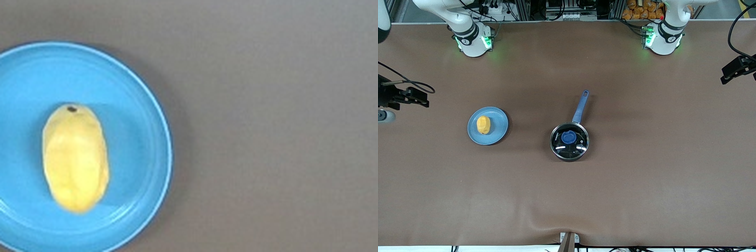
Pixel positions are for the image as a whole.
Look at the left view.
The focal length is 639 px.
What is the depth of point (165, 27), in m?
0.538
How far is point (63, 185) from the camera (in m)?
0.508
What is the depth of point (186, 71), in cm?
54.6
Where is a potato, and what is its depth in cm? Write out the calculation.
Location: (74, 159)
Endpoints: (70, 106), (80, 213)
Apparent span = sqrt((80 - 70)^2 + (213 - 106)^2) = 107 px
True span: about 8.7 cm
Distance = focal length * true span / apparent span = 639 * 8.7 / 107 = 52.0 cm
